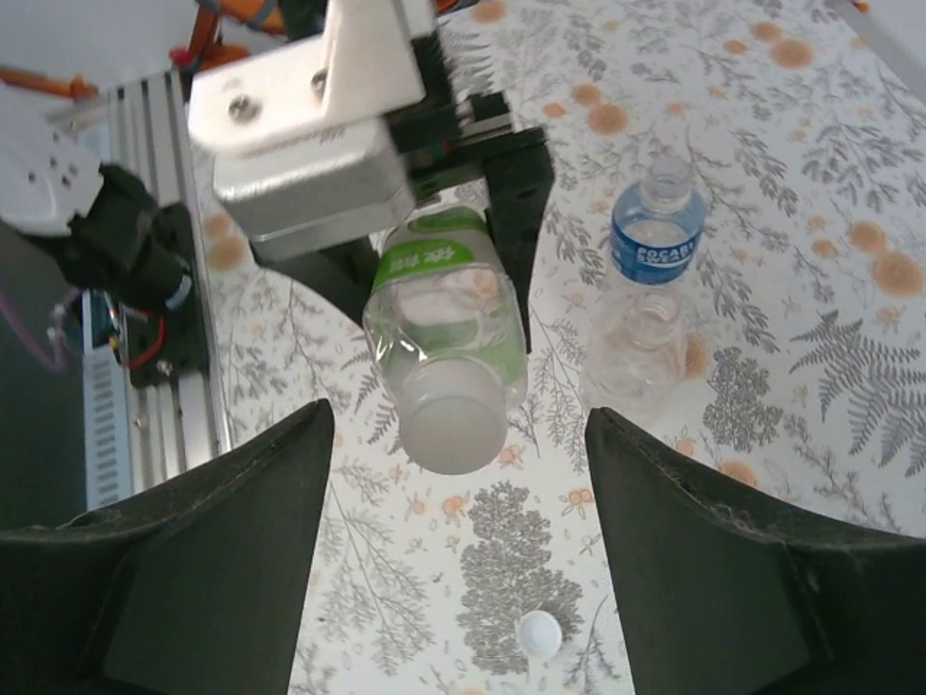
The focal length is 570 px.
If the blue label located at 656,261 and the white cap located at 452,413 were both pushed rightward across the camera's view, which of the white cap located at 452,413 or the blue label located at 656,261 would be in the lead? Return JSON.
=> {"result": "the blue label"}
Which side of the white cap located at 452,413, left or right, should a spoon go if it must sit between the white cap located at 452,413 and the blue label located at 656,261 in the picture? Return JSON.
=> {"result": "right"}
